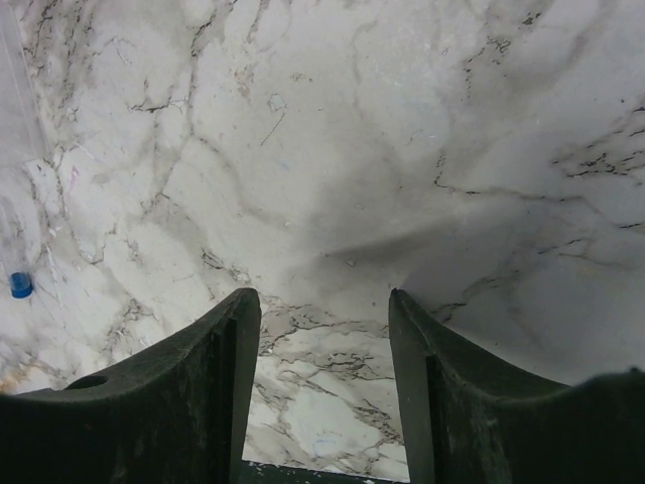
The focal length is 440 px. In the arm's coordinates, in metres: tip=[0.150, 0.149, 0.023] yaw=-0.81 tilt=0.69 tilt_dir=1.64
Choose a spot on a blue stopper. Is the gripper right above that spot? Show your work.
Blue stopper: at (20, 279)
Where the gripper would land: (346, 280)
Offset right in the image ≈ -0.284 m
Offset up in the image ≈ -0.082 m
Image right, in the arm's axes = (cos(yaw), sin(yaw)) = (cos(-0.81), sin(-0.81)) = (0.689, -0.724)
Image up, in the arm's axes = (-sin(yaw), cos(yaw)) = (0.724, 0.689)
Move = offset right · image right + offset up · image up = -0.284 · (0.689, -0.724) + (-0.082) · (0.724, 0.689) = (-0.255, 0.149) m
New position = tip + move = (0.150, 0.149) + (-0.255, 0.149) = (-0.105, 0.298) m
Distance to move = √((-0.255)² + 0.149²) = 0.295 m
Lined up (within 0.02 m)? 0.295 ≥ 0.02, so no
